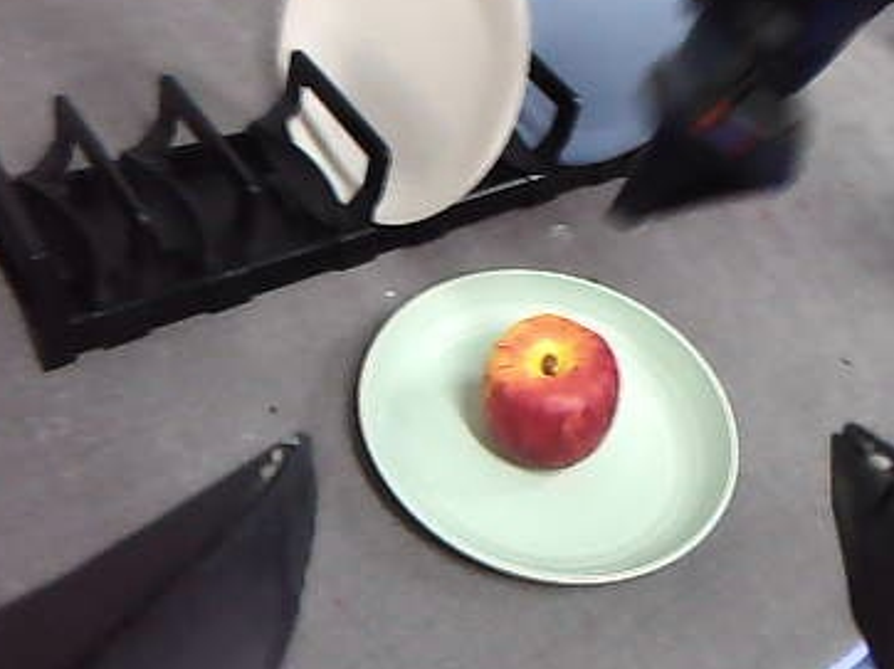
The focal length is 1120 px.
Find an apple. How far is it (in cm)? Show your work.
Position in the image: (549, 388)
Opposite edges: (550, 314), (550, 467)
Span in the image = 467 − 314 = 153 px
Actual span ≈ 7.6 cm
Depth = focal length × actual span ÷ span in the image = 1120 × 7.6 ÷ 153 = 55.6 cm
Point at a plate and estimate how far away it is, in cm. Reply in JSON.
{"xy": [645, 490], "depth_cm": 58.3}
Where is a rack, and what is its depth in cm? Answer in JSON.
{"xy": [139, 228], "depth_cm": 61.1}
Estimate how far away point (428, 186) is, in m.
0.640
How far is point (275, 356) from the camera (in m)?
0.596
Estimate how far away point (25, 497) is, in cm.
50.6
